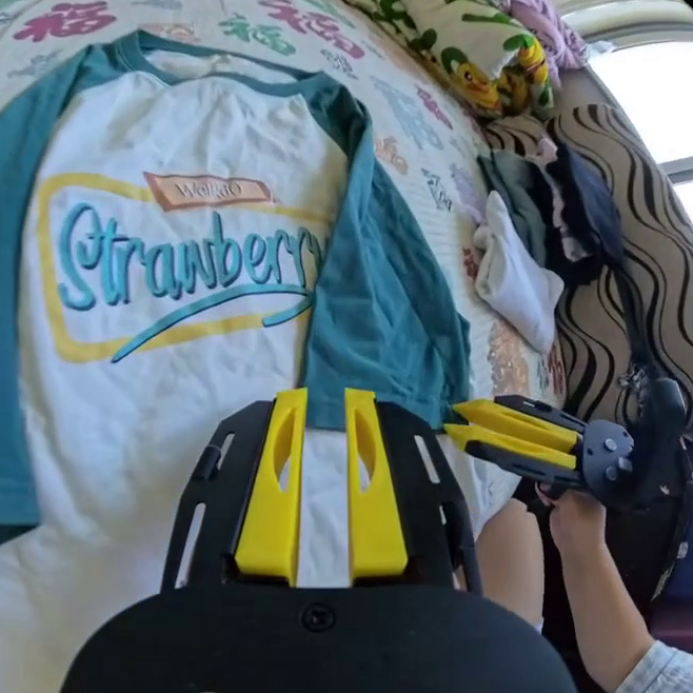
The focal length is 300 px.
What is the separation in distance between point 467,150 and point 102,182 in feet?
3.082

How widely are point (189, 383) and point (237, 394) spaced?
38 mm

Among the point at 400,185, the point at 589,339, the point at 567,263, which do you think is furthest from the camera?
the point at 589,339

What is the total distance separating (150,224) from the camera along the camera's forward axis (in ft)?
0.644

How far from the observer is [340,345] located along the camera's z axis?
10.96 inches

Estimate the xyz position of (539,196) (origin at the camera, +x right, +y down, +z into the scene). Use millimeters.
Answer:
(573, -458, 726)

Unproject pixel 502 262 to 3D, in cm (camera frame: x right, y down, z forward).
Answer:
(28.7, -15.8, 49.9)

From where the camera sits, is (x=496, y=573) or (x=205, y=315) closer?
(x=205, y=315)

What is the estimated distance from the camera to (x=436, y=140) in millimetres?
607

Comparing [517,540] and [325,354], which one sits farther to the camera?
[517,540]

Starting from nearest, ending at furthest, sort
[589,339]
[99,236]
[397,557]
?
[397,557] → [99,236] → [589,339]

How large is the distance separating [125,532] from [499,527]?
60.4 cm

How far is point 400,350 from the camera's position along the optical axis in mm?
336

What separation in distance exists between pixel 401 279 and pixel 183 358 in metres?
0.270

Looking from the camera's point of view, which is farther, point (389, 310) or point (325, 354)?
point (389, 310)

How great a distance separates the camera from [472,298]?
50.1 centimetres

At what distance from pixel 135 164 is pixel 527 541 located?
31.88 inches

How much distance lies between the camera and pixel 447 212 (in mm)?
515

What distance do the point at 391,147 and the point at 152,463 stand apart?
545mm

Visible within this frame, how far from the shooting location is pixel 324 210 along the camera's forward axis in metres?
0.310

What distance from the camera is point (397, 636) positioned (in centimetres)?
3.7

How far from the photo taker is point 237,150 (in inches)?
10.11

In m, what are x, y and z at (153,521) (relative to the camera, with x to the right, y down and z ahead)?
(-0.135, 0.120, 0.155)
